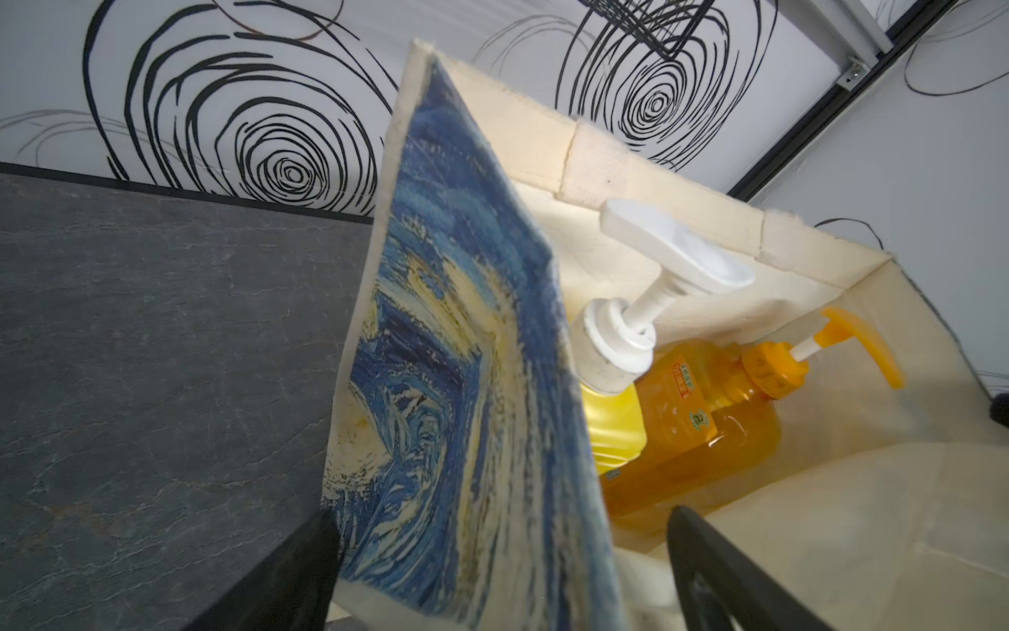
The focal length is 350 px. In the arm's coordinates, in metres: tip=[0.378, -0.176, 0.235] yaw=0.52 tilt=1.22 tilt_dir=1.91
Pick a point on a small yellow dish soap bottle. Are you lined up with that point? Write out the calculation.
Small yellow dish soap bottle: pixel (611, 327)
Spot straight below the gripper: (361, 598)
Gap right in the picture ≈ 0.038 m
Gap up in the picture ≈ 0.062 m
Picture right, in the arm's axes = (cos(yaw), sin(yaw)) = (cos(0.52), sin(0.52)) = (0.868, 0.497)
Picture up, in the arm's axes = (-sin(yaw), cos(yaw)) = (-0.497, 0.868)
Move = gap right · picture right + gap up · picture up = 0.038 · (0.868, 0.497) + 0.062 · (-0.497, 0.868) = (0.002, 0.073) m
Target = tip + move = (0.378, -0.176) + (0.002, 0.073) = (0.380, -0.103) m
Distance to move = √(0.002² + 0.073²) = 0.073 m
Lined up (within 0.02 m)? 0.073 ≥ 0.02, so no
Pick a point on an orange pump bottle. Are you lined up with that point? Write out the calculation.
Orange pump bottle: pixel (709, 390)
Spot straight below the gripper: (361, 598)
Gap right in the picture ≈ 0.195 m
Gap up in the picture ≈ 0.109 m
Picture right, in the arm's axes = (cos(yaw), sin(yaw)) = (cos(0.52), sin(0.52)) = (0.868, 0.497)
Picture up, in the arm's axes = (-sin(yaw), cos(yaw)) = (-0.497, 0.868)
Move = gap right · picture right + gap up · picture up = 0.195 · (0.868, 0.497) + 0.109 · (-0.497, 0.868) = (0.115, 0.192) m
Target = tip + move = (0.378, -0.176) + (0.115, 0.192) = (0.493, 0.016) m
Distance to move = √(0.115² + 0.192²) = 0.224 m
Lined up (within 0.02 m)? 0.224 ≥ 0.02, so no
